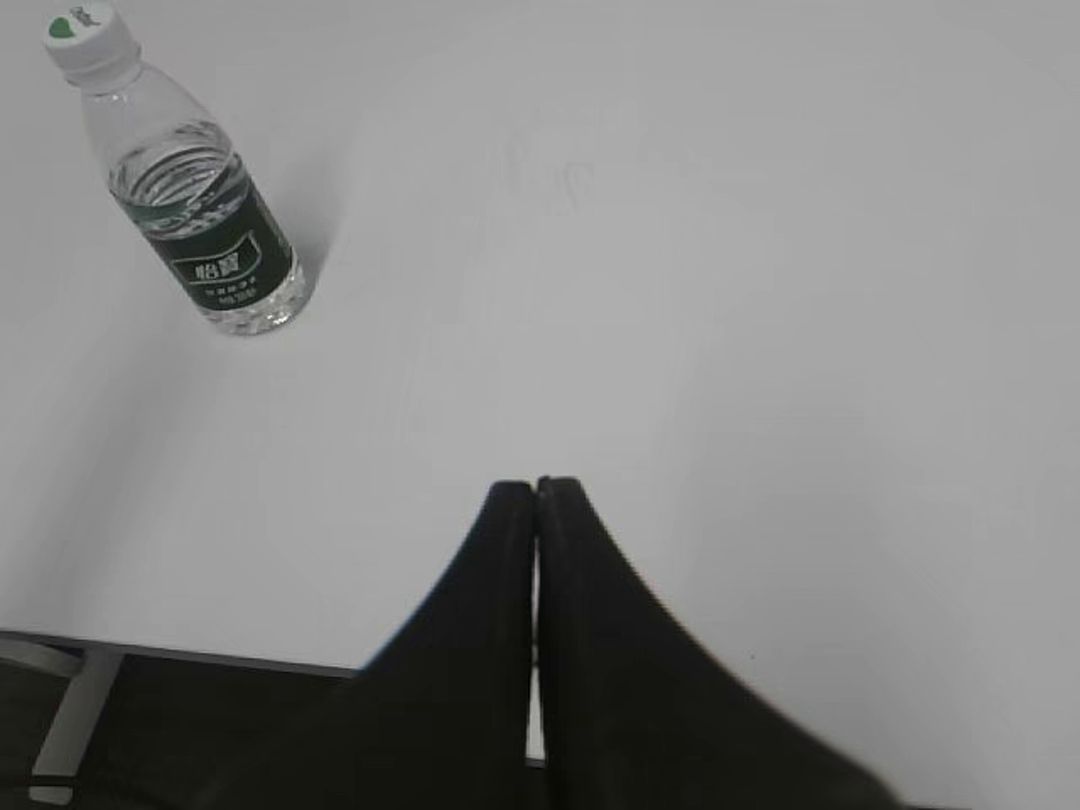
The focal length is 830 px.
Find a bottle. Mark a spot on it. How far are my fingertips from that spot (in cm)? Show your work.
Where the fingertips would meet: at (535, 547), depth ≈ 12.1 cm
Bottle: at (181, 184), depth ≈ 35.5 cm
Forward = object depth − fingertip depth = 35.5 − 12.1 = 23.4 cm
Right of the fingertips ≈ -15.3 cm
Down from the fingertips ≈ -10.6 cm
Distance = √(forward² + right² + down²) = √(23.4² + (-15.3)² + (-10.6)²) = 29.9 cm
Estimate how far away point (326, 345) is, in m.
0.439
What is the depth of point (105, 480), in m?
0.405
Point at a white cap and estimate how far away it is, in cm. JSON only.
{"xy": [91, 43], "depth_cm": 30.8}
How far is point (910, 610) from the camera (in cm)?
32.2
